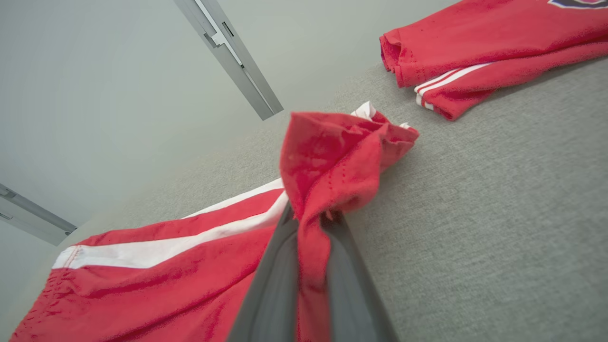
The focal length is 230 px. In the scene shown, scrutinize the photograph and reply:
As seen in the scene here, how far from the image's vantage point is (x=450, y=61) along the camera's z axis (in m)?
0.194

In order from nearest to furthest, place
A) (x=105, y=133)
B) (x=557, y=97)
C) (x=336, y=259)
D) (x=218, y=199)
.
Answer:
(x=336, y=259) → (x=557, y=97) → (x=218, y=199) → (x=105, y=133)

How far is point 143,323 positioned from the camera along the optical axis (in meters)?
0.145

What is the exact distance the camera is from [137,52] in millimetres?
565

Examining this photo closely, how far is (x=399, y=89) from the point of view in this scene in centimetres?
24.6

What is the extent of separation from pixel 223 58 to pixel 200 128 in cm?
22.4

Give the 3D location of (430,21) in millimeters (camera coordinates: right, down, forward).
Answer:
(151, -176, 271)

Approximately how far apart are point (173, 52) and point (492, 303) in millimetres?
715

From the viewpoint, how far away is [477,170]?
0.482ft

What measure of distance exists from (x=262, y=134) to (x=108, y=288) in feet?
0.775

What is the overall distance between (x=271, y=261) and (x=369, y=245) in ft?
0.314

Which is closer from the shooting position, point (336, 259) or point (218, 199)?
point (336, 259)

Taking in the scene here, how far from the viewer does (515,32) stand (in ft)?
0.620

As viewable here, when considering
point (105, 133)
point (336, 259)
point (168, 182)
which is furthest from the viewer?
point (105, 133)

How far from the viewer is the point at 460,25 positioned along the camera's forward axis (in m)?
0.241

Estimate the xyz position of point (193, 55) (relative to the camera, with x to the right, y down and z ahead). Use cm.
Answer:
(-27.4, -28.7, 58.0)

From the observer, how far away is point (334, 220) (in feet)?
0.274

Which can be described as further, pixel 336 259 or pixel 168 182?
pixel 168 182

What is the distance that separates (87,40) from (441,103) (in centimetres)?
76.5

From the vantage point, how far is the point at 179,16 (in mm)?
526

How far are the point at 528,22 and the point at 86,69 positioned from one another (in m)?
0.854

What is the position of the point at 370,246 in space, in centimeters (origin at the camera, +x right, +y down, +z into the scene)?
(4.2, 4.8, 14.6)

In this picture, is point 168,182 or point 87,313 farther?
point 168,182
